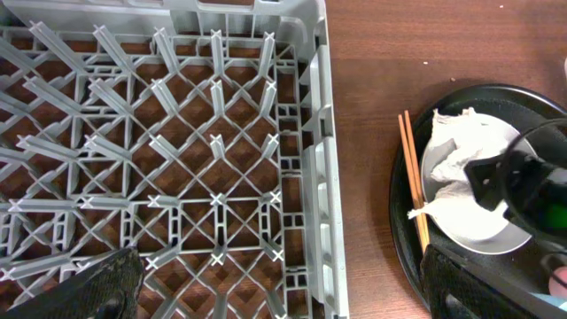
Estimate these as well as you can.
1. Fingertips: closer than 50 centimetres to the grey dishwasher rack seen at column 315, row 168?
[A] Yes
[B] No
A
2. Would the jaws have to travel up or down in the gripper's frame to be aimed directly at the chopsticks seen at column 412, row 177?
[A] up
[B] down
B
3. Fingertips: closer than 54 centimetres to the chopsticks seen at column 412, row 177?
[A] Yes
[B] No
A
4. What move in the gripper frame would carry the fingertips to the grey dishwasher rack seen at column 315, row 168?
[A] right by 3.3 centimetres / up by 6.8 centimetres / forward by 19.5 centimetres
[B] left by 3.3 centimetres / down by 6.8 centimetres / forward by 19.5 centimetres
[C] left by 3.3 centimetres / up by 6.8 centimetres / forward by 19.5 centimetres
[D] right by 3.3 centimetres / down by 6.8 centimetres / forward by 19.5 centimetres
D
